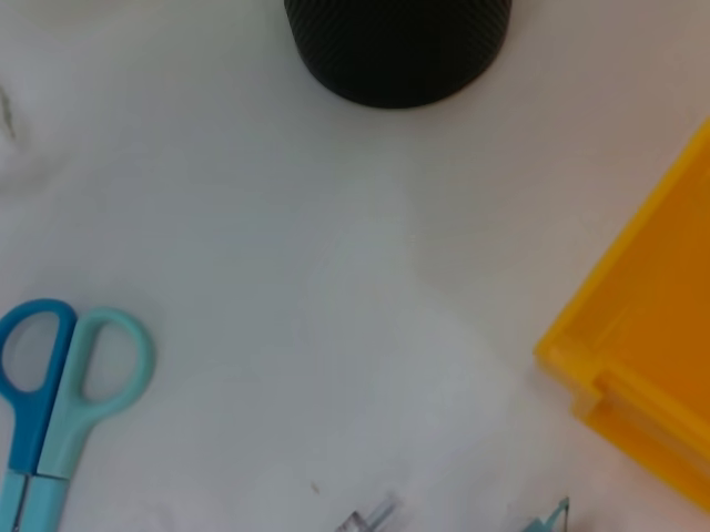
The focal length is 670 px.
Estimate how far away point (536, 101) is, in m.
0.235
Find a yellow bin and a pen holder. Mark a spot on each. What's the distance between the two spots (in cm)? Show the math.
Yellow bin: at (655, 367), depth ~ 20.2 cm
Pen holder: at (399, 45), depth ~ 20.7 cm
Gap across the image ~ 12.4 cm
Depth gap = 20.7 - 20.2 = 0.5 cm
Distance = sqrt(gap across the image**2 + depth gap**2) = sqrt(12.4**2 + 0.5**2) = 12.4 cm
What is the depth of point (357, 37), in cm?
20.6
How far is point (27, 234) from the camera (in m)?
0.236
